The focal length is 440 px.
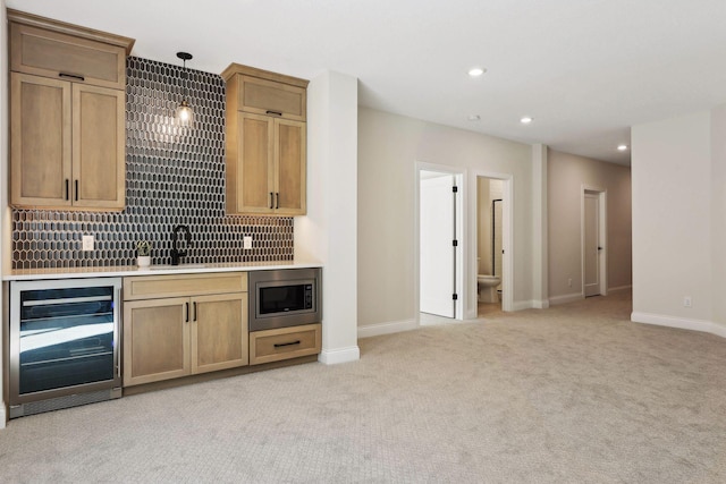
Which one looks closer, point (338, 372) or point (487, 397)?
point (487, 397)

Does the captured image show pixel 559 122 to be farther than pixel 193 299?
Yes

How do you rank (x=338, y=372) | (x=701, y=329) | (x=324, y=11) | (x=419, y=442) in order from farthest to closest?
(x=701, y=329), (x=338, y=372), (x=324, y=11), (x=419, y=442)

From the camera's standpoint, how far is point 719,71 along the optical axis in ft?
13.1

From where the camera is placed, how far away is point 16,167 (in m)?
2.94

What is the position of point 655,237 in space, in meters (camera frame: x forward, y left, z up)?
(5.67, -3.73, 0.06)

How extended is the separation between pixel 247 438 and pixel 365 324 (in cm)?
261

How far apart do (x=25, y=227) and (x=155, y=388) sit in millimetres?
1506

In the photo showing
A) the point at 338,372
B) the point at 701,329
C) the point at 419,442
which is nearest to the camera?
the point at 419,442

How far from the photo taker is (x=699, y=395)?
3.17 metres

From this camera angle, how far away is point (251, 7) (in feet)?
9.46

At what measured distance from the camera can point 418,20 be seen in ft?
10.0

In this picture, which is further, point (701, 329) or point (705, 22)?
point (701, 329)

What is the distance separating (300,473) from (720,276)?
209 inches

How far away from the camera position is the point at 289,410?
9.46 ft

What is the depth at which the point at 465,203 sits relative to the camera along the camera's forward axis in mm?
5984

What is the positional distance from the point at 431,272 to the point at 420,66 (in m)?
3.23

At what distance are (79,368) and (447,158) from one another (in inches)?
180

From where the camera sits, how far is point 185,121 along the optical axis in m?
3.82

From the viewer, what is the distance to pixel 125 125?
3469mm

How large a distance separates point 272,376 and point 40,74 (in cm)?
274

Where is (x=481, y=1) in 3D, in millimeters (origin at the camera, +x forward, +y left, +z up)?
(2801, -748, 1518)

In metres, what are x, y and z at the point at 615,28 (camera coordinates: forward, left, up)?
(3.16, -1.80, 1.52)
